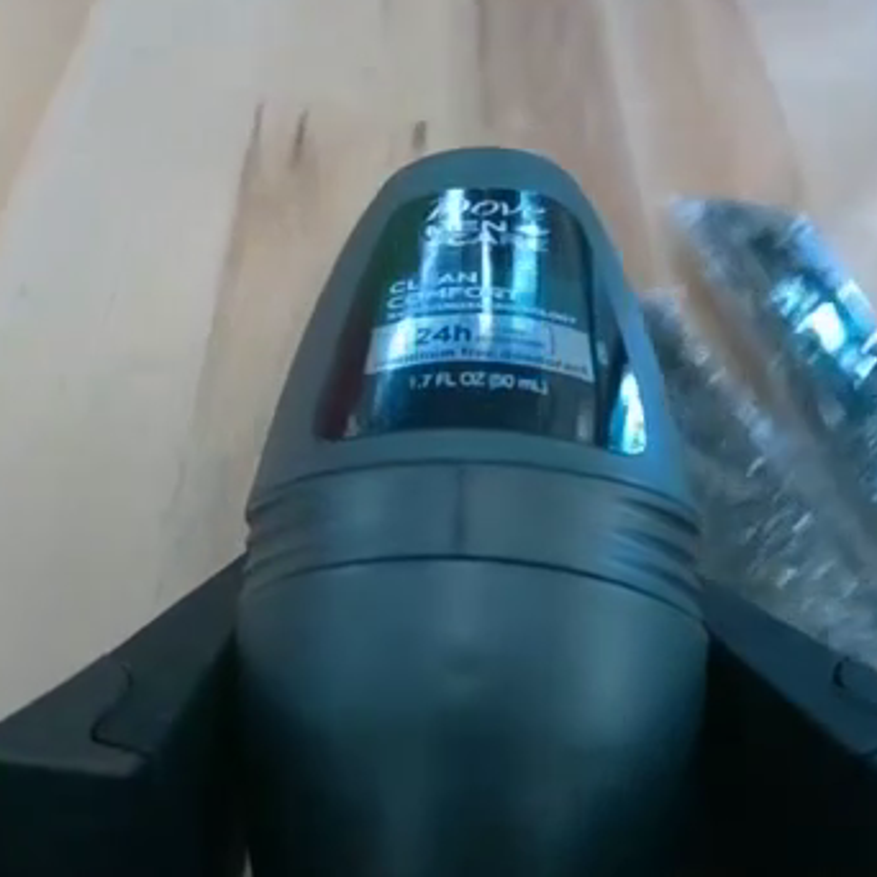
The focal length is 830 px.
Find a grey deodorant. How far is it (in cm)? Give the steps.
Pixel: (473, 452)
Opposite edges: (247, 517), (693, 517)
Size in pixels = 693 - 247 = 446 px
Actual size ≈ 4.2 cm
Depth = focal length × actual size / size in pixels = 830 × 4.2 / 446 = 7.8 cm
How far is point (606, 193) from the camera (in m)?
0.18
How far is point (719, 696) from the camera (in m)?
0.07
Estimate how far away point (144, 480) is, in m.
0.13
